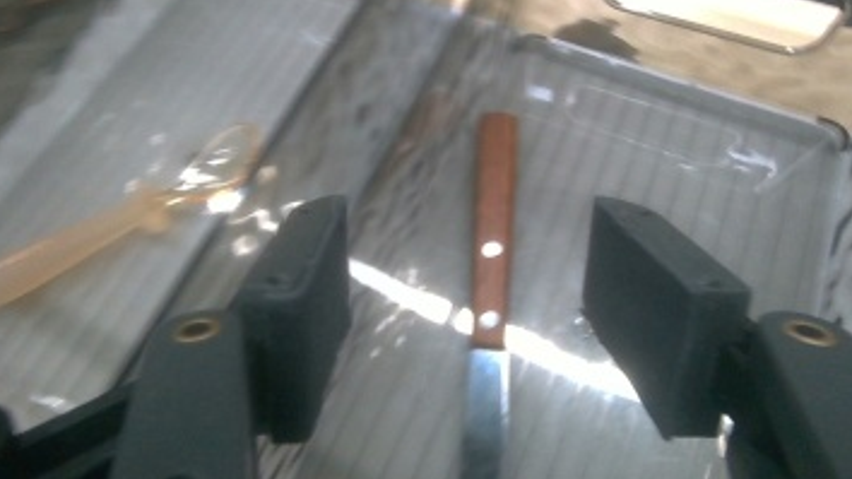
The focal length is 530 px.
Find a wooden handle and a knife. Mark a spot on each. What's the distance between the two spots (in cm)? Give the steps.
Wooden handle: pixel (497, 128), depth ≈ 22.2 cm
Knife: pixel (487, 412), depth ≈ 18.4 cm
Difference in the image plane ≈ 10.5 cm
Depth difference = 22.2 − 18.4 = 3.8 cm
Straight-line distance = √(difference in the image plane² + depth difference²) = √(10.5² + 3.8²) = 11.2 cm
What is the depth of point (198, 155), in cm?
24.3
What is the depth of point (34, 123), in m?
0.247
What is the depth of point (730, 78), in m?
0.228
